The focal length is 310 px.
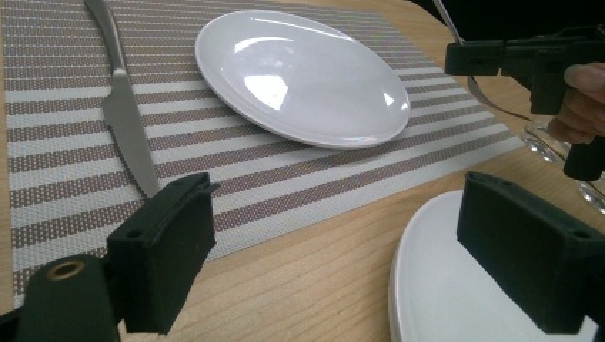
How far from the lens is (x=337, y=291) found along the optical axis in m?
0.173

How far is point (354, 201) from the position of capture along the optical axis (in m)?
0.219

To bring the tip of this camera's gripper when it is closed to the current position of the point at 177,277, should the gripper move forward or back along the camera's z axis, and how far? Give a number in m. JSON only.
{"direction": "back", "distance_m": 0.038}

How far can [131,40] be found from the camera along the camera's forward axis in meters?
0.259

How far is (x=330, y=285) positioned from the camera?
0.174 metres

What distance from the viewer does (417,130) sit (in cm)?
30.4

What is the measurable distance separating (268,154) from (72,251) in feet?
0.413

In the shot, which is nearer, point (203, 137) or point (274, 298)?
point (274, 298)

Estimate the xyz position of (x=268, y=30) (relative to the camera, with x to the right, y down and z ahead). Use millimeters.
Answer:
(-35, -145, 319)

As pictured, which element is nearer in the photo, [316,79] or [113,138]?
[113,138]

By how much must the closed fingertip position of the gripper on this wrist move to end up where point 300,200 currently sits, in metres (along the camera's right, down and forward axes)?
(-0.012, 0.013, 0.094)

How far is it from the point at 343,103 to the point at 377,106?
3.5 cm

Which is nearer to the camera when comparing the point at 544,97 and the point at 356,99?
the point at 544,97

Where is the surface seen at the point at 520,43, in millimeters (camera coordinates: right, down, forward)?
(167, -97, 235)

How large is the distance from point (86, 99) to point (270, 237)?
0.508ft

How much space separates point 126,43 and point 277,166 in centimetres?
16.8

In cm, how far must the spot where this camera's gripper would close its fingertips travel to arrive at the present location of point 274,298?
8.1

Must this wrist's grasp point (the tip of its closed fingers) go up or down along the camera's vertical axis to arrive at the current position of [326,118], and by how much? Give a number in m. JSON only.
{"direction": "up", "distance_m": 0.050}

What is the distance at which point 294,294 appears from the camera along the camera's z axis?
165 mm

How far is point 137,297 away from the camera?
64 mm

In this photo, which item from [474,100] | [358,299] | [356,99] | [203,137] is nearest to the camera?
[358,299]

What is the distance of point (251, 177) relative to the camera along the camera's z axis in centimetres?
20.6

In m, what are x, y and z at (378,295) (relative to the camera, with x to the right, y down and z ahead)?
(0.045, 0.073, 0.179)

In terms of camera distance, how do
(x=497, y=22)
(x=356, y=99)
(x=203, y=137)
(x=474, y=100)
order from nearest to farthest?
(x=203, y=137), (x=356, y=99), (x=474, y=100), (x=497, y=22)

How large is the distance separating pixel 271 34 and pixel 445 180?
222mm

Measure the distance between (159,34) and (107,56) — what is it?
0.182ft

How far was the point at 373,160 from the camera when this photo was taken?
10.00 inches
